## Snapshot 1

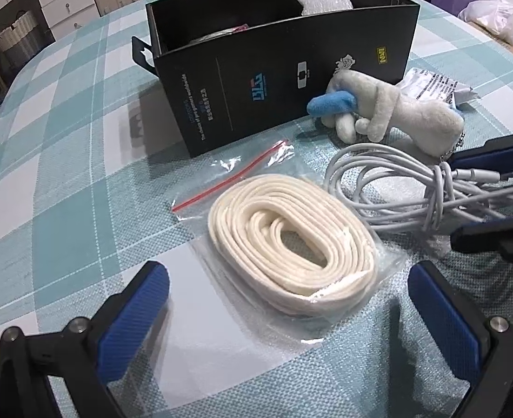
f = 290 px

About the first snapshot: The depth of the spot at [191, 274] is 14.0 cm.
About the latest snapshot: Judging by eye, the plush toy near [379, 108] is 14.3 cm from the camera.
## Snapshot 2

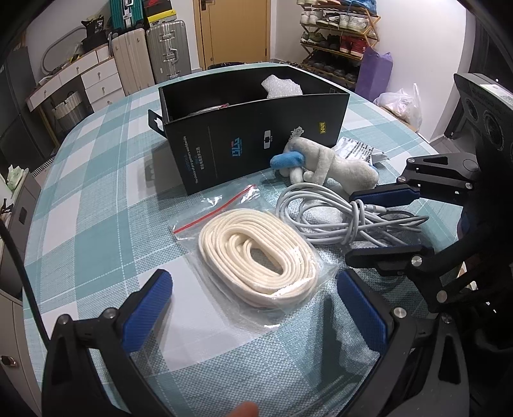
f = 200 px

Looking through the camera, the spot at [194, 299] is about 11.9 cm away.
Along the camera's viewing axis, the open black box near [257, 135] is 15.5 cm out.
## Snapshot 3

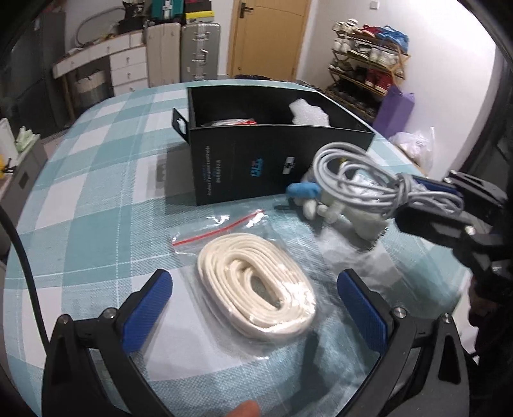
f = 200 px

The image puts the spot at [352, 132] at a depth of 15.4 cm.
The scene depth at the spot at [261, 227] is 16.3 cm.
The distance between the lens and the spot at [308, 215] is 16.7 cm.
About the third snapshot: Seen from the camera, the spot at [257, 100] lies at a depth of 21.8 cm.
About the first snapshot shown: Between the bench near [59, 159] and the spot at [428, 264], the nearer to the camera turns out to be the spot at [428, 264].
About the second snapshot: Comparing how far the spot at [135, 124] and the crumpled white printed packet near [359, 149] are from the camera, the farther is the spot at [135, 124].
